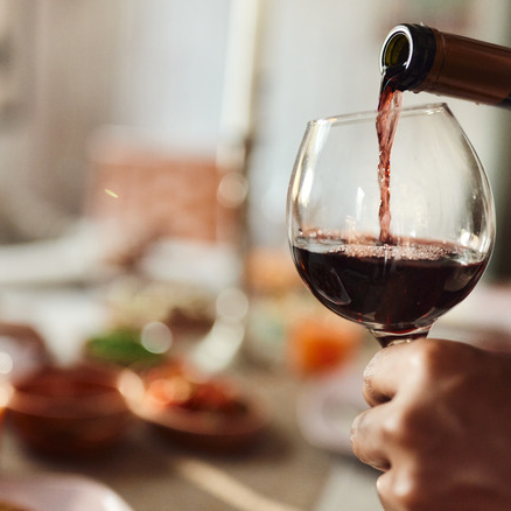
Q: For a two-finger grasp, how wide is the wine glass at <394, 232>? (in inches)
A: Just about 4.2 inches.
Q: Please report the distance between the lens and the wine glass at <394, 232>. (in inches)
A: Somewhere near 21.0 inches.
Q: How far is the bowl at <196, 410> away from the wine glass at <394, 232>? (in inches)
A: Just about 14.2 inches.
Q: Pick the larger object: the red wine in glass at <389, 280> or the bowl at <196, 410>.
A: I think the bowl.
